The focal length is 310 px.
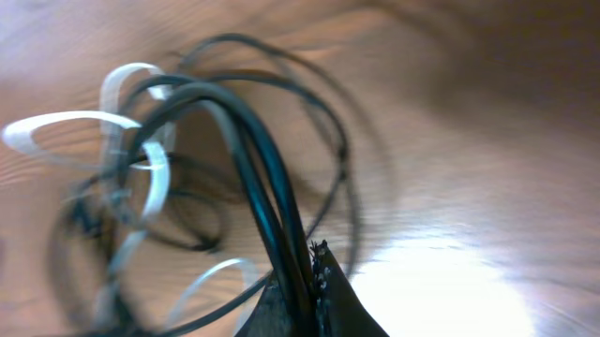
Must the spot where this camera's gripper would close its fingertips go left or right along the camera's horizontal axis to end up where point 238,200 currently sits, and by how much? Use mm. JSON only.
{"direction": "left", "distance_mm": 51}

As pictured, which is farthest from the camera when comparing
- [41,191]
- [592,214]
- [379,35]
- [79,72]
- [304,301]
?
[41,191]

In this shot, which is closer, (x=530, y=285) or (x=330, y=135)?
(x=530, y=285)

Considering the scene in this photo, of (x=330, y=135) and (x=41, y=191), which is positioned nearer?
(x=330, y=135)

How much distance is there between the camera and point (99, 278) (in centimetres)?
37.9

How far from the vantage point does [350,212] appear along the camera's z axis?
0.713 feet

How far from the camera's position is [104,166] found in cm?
36.3

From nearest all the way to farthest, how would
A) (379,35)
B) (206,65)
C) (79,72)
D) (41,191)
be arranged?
(379,35)
(206,65)
(79,72)
(41,191)

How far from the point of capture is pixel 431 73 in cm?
18.7

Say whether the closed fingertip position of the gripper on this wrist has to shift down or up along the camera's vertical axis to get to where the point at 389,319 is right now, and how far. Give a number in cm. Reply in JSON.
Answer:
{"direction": "down", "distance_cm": 7.0}

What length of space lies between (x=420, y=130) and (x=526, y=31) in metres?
0.075

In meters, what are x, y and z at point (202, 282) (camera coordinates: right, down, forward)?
(-0.090, 0.111, 0.291)

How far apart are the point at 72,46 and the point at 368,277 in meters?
0.445

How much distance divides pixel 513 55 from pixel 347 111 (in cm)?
10.0

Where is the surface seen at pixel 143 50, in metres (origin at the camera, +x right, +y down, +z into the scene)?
(-0.161, -0.123, 0.318)

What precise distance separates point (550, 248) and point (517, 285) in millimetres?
27

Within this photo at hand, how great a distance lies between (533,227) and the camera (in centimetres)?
16.6

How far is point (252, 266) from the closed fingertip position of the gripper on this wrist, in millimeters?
178

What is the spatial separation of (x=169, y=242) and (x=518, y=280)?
0.294 metres

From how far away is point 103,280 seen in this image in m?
0.376

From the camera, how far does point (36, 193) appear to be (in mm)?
453

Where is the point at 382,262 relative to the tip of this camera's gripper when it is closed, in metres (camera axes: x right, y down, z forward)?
(0.059, 0.031, 0.113)

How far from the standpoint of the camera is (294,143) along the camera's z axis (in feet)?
0.775

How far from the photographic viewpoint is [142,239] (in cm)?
33.3

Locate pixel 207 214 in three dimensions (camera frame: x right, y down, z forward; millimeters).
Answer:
(-84, 45, 284)

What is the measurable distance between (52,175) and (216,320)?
1.085ft

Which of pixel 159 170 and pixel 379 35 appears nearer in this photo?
pixel 379 35
